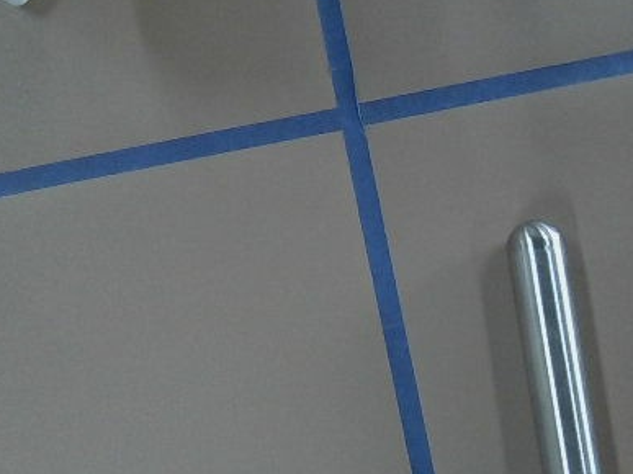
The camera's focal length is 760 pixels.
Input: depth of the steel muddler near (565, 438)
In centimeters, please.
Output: 31.0
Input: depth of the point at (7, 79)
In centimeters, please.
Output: 34.3
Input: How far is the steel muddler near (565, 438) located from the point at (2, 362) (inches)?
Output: 9.6
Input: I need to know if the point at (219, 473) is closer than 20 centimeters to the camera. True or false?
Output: false
